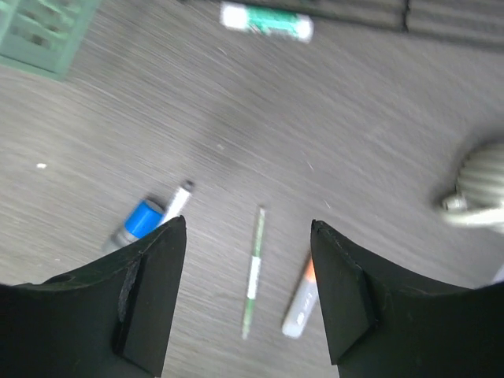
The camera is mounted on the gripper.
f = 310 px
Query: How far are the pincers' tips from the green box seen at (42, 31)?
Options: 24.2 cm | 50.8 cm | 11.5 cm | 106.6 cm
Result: 24.2 cm
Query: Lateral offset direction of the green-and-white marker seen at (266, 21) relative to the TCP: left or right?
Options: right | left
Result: right
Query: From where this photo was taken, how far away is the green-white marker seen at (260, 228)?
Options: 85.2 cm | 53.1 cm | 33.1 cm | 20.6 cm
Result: 33.1 cm
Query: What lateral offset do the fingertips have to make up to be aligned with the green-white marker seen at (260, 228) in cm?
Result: right by 1.0 cm
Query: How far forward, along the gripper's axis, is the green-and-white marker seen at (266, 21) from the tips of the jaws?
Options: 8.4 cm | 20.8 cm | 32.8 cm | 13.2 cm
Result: 20.8 cm
